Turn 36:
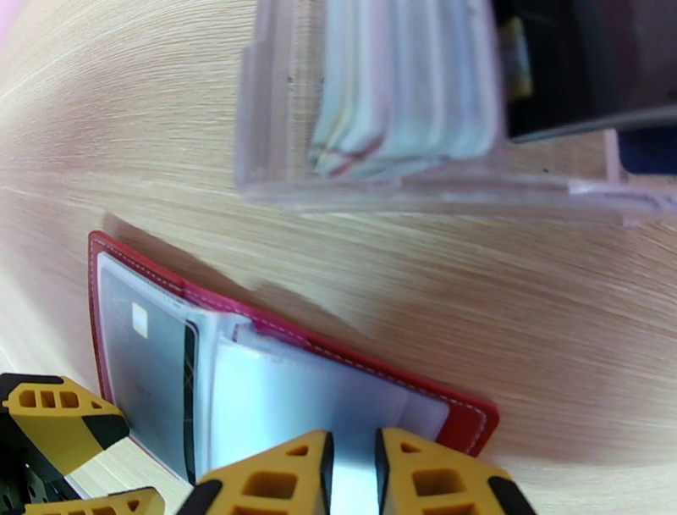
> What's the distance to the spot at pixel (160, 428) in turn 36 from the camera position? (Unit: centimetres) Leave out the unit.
11.6
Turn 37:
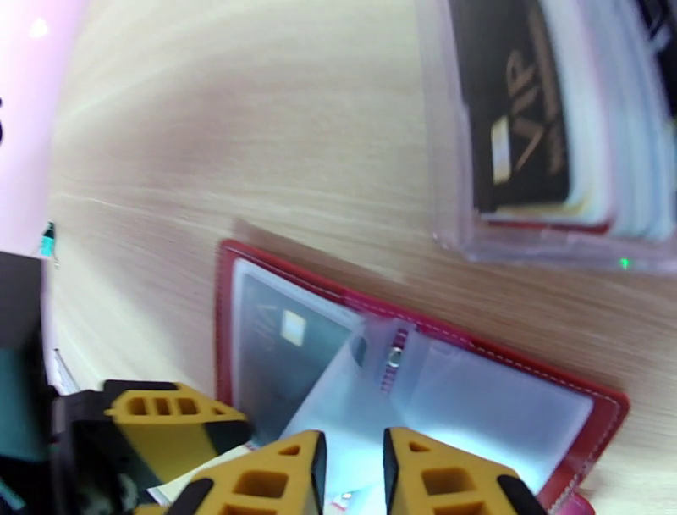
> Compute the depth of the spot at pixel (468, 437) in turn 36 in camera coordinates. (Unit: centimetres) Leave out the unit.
8.7
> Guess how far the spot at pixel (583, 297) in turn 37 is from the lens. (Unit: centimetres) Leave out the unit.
8.2
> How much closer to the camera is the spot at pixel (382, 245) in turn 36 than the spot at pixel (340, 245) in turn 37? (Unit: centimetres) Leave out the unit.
3.0
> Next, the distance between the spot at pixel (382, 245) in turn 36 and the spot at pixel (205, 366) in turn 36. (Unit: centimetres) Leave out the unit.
6.5
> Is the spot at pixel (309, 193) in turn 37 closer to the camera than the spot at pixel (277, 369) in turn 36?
No.
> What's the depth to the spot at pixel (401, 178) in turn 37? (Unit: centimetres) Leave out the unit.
10.5
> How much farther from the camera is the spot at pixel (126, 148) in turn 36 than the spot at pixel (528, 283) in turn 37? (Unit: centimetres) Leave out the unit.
2.1
